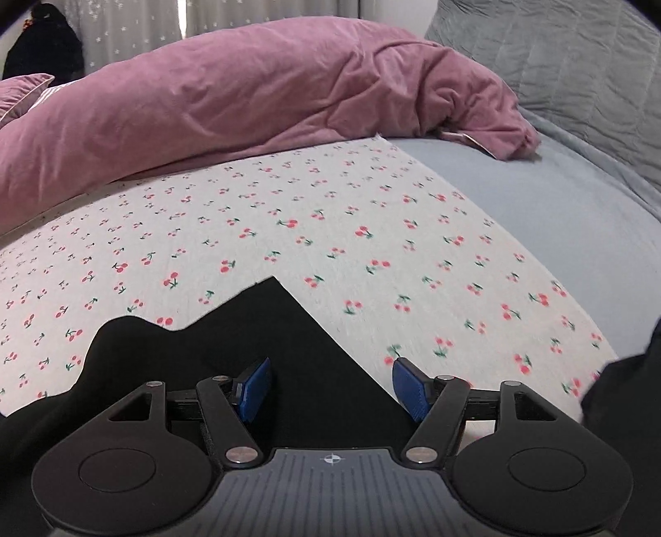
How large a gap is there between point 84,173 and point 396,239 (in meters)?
0.41

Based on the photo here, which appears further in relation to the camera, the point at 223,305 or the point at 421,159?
the point at 421,159

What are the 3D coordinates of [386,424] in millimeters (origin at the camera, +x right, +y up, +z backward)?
(23, -55, -126)

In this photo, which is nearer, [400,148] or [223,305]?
[223,305]

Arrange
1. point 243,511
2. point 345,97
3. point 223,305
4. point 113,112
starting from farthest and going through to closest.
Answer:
point 345,97 → point 113,112 → point 223,305 → point 243,511

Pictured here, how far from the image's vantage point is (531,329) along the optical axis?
0.591 feet

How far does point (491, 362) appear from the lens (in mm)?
164

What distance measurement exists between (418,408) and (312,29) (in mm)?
555

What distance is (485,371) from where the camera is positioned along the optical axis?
0.523 feet

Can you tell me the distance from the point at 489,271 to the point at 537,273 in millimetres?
49

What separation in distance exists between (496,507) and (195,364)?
0.14m

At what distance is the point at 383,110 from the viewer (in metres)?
0.42

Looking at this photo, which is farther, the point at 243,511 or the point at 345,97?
the point at 345,97

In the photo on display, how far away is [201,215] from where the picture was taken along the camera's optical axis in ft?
0.91

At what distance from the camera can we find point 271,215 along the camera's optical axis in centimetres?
27.1

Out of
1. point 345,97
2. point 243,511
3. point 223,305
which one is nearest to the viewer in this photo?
point 243,511

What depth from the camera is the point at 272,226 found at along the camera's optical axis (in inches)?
10.14

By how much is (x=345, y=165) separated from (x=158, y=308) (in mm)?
268

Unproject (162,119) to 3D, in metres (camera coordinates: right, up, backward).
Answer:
(-0.221, 0.228, -0.313)

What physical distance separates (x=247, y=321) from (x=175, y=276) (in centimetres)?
8.1

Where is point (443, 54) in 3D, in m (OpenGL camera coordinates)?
(0.190, 0.421, -0.400)

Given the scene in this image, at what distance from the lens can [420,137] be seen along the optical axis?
1.505 ft

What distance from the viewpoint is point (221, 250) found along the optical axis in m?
0.23
